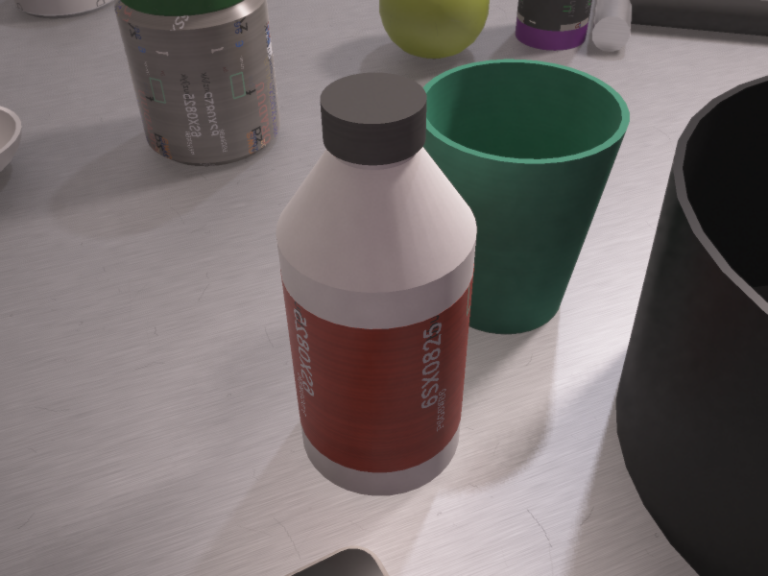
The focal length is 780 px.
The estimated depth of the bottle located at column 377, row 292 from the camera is 9 inches.
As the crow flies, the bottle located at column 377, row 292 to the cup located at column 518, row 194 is 4 inches.
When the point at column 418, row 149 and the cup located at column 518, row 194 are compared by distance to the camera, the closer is the point at column 418, row 149.
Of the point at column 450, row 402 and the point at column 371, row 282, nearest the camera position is the point at column 371, row 282.
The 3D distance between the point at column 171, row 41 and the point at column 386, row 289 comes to 10 inches.
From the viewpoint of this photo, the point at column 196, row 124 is 17 inches away.
